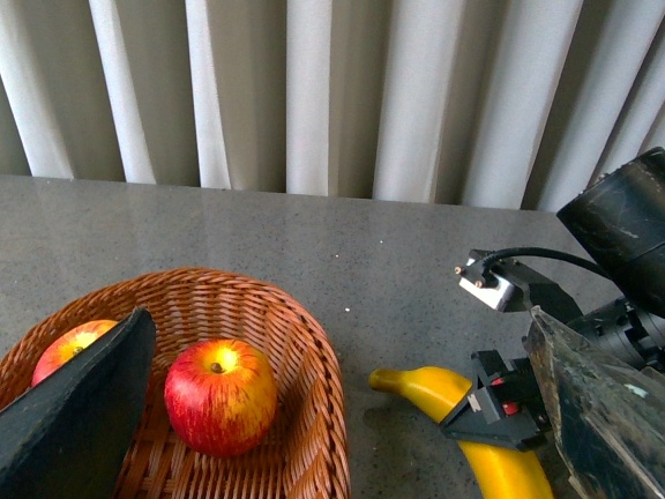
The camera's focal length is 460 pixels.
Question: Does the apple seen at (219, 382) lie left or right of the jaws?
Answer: Left, no doubt.

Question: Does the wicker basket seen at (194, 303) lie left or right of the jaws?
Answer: Left, no doubt.

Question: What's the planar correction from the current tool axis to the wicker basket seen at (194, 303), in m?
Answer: Move 0.097 meters left and 0.190 meters down.

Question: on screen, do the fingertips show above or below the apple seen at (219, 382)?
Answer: In the picture, the fingertips are above the apple seen at (219, 382).

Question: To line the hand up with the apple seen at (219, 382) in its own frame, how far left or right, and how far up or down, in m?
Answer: Shift 0.056 meters left and 0.157 meters down.

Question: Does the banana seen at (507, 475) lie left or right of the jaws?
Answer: Right, no doubt.

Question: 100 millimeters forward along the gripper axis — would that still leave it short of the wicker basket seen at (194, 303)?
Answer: Yes.

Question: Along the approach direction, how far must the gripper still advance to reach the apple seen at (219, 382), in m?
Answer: 0.122 meters in the pointing direction.

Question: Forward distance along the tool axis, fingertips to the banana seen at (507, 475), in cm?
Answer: 8.7 centimeters forward.

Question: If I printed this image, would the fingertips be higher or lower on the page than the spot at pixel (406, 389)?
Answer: In the image, the fingertips appear higher than the spot at pixel (406, 389).

